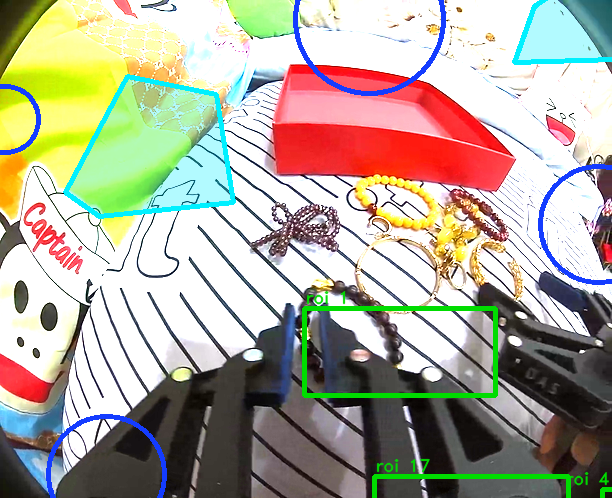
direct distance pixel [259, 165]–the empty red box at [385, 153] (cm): 11
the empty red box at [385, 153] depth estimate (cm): 18
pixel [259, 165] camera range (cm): 20
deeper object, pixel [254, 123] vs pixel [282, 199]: pixel [254, 123]
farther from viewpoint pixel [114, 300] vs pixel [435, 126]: pixel [435, 126]
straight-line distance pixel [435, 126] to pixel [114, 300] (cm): 43
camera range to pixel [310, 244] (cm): 16
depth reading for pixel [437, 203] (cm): 18
